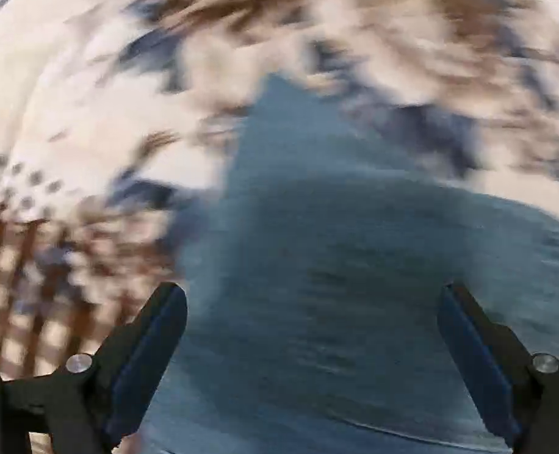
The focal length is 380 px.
can see the floral bedspread: Yes.
